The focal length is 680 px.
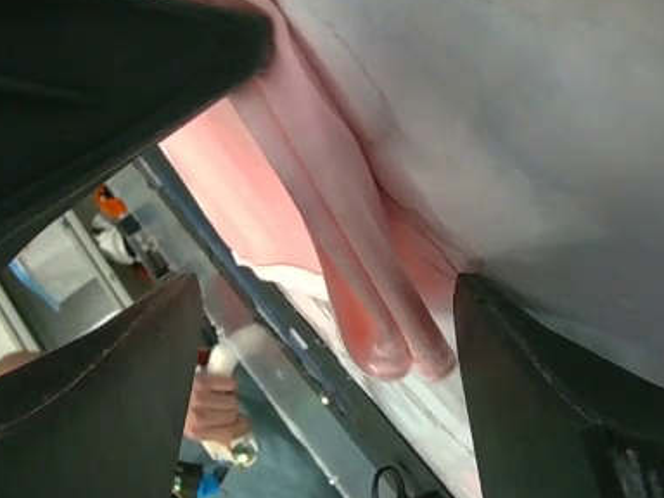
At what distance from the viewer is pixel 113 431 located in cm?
9.6

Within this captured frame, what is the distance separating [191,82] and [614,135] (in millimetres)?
86

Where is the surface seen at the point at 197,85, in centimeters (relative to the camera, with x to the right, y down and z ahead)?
(-2.7, -3.3, 13.7)

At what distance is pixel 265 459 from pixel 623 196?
1023mm

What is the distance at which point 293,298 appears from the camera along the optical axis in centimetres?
35.0

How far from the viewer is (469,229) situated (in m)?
0.134

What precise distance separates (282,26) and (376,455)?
1.098 ft

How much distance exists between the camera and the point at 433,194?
0.452 feet

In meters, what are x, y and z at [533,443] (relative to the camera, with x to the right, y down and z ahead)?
(0.025, 0.024, 0.085)

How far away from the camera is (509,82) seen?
95 mm

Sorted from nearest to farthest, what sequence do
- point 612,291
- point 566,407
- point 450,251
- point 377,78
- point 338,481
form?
point 566,407, point 612,291, point 377,78, point 450,251, point 338,481

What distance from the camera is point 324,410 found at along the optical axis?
53.5 cm

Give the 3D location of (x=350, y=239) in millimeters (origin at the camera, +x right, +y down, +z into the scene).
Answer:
(4, -2, 151)

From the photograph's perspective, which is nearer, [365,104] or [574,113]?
[574,113]

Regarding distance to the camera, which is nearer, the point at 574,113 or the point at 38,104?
the point at 574,113

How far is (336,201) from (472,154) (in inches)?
1.60

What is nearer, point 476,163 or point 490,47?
point 490,47

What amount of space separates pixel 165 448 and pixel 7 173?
0.199 ft

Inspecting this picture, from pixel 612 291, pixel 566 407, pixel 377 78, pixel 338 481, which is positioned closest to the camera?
pixel 566 407

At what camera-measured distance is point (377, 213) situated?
15.1cm

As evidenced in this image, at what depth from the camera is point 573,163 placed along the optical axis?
9.4 cm

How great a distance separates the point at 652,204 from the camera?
0.283ft

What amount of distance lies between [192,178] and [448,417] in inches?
7.46
